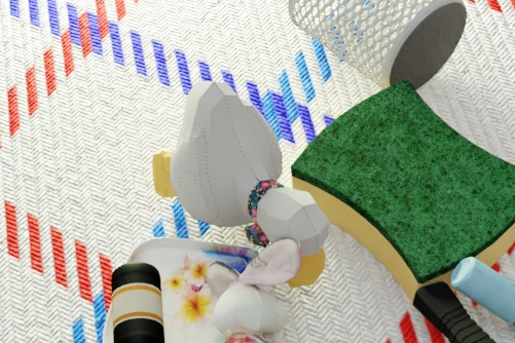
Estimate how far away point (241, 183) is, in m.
1.043
